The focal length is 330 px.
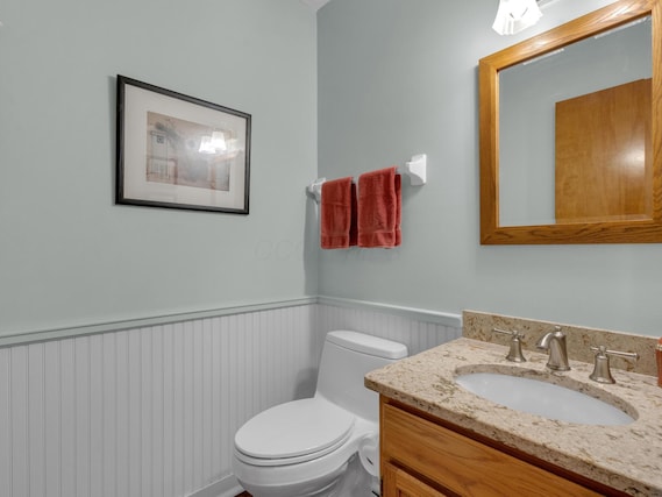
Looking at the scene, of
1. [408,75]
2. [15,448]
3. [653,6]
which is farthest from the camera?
[408,75]

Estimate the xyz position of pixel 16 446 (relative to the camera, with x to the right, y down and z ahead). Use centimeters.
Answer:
(-104, 66, 110)

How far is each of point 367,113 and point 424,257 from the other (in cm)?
79

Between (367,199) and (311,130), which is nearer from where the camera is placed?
(367,199)

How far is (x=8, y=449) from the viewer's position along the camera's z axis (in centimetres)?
109

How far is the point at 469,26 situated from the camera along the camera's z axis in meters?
1.31

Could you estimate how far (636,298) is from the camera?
0.97m

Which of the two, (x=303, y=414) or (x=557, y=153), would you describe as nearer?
(x=557, y=153)

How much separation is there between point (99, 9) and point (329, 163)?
1165 mm

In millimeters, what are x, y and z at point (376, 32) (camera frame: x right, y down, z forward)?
(224, -1074, 1663)

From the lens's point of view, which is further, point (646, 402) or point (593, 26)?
point (593, 26)

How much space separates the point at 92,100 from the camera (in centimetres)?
124

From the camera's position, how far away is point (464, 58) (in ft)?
4.34

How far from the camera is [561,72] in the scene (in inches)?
43.4

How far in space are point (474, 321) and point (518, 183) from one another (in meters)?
0.53

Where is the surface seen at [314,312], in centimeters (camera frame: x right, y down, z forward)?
(-10, 38, 198)

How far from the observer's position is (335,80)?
1874mm

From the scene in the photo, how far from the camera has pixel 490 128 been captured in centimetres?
123

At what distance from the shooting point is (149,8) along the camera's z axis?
1.37m

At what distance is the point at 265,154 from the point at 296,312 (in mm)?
879

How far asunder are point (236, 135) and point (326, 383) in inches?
50.3

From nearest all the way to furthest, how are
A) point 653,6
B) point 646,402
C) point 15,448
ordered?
point 646,402, point 653,6, point 15,448

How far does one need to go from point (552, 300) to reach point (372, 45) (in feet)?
4.63
